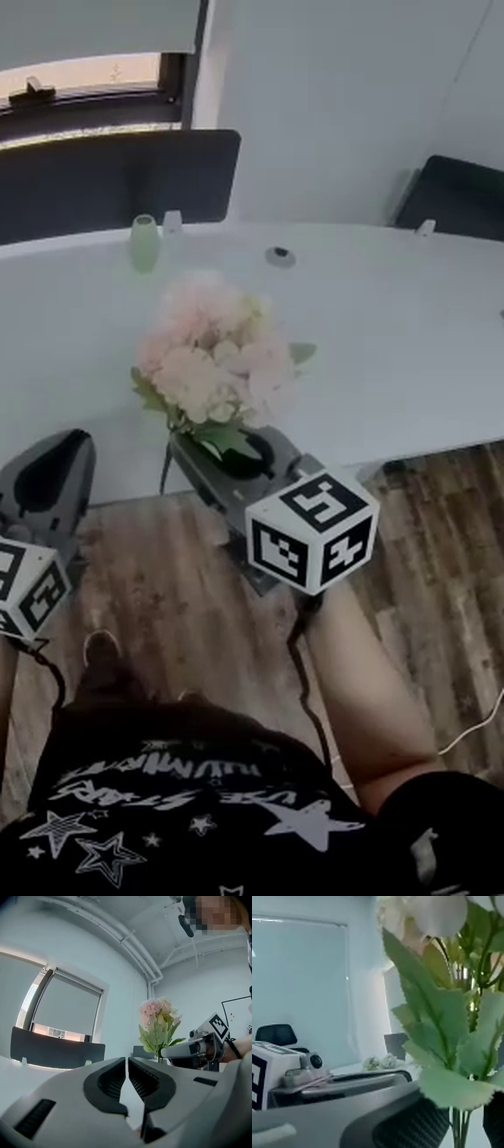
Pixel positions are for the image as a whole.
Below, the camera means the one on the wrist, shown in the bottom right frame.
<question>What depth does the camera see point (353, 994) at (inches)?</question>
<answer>Around 84.2 inches</answer>
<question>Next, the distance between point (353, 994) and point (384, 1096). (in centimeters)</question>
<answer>Around 209.4 centimeters</answer>
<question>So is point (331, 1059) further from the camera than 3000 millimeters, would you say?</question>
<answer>Nope</answer>
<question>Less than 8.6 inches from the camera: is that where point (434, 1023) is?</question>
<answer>Yep</answer>
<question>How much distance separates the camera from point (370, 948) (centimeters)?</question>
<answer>Around 220.3 centimeters</answer>
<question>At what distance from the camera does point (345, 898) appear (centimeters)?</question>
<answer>Around 213.6 centimeters</answer>
